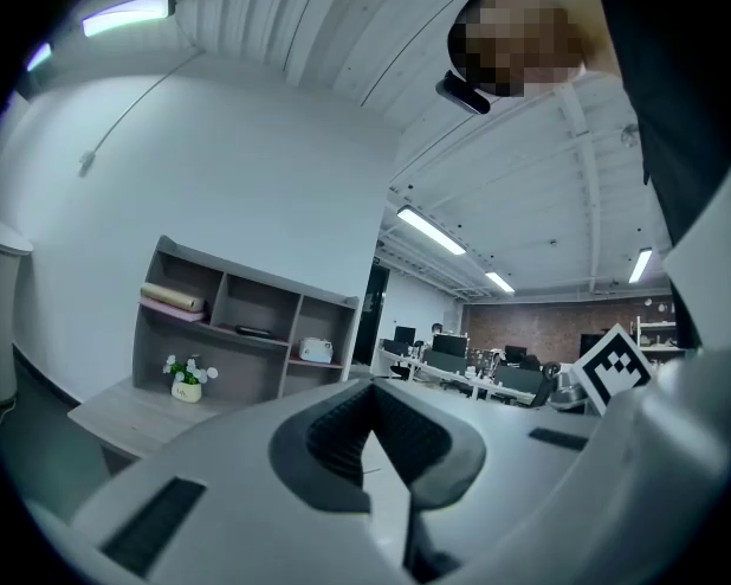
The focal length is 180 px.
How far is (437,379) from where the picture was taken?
2.766m

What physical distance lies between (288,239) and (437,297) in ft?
14.462

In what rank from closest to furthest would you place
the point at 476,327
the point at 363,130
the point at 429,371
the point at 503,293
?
1. the point at 363,130
2. the point at 429,371
3. the point at 503,293
4. the point at 476,327

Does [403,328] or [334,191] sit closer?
[334,191]

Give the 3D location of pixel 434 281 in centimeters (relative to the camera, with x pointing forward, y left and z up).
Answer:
(416.8, -168.1, 27.7)

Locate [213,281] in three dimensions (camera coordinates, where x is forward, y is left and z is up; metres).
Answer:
(0.572, 0.587, 0.045)

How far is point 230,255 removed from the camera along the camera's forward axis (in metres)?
0.622

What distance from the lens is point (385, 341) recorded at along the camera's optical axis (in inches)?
140.95

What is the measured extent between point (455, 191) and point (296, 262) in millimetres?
1901

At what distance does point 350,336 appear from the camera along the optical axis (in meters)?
0.756

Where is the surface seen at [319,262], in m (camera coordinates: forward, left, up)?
(0.814, 0.212, 0.141)

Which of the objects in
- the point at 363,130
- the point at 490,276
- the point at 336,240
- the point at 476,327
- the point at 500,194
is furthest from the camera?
the point at 476,327

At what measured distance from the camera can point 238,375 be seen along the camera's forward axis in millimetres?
608

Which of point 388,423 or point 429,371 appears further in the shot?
point 429,371

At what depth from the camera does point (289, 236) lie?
0.749m

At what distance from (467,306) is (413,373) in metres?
3.142

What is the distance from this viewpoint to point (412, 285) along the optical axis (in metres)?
4.180

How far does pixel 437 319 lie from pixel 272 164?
181.12 inches

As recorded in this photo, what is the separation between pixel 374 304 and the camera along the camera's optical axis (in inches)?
156.11

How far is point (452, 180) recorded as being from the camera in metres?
1.589

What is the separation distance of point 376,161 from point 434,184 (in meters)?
1.018

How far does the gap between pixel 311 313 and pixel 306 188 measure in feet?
2.000

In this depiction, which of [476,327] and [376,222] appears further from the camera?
[476,327]
